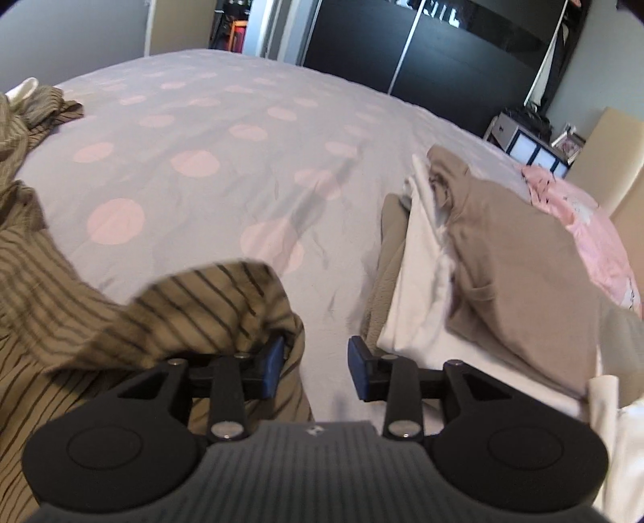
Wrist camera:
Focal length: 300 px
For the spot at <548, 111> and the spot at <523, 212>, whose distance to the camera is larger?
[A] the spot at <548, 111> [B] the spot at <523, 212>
A
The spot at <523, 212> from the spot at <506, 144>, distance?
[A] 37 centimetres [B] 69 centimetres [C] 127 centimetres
C
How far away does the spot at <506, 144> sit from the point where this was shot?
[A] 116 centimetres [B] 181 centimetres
A
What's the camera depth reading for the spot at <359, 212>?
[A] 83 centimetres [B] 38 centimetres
B
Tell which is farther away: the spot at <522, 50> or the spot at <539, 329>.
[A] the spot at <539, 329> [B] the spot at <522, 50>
B
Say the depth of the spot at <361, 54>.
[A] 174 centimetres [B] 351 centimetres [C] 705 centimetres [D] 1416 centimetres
A
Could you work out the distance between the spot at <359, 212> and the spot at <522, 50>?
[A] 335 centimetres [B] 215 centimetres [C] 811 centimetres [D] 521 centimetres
B
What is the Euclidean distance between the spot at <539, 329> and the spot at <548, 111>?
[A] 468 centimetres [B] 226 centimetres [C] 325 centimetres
B
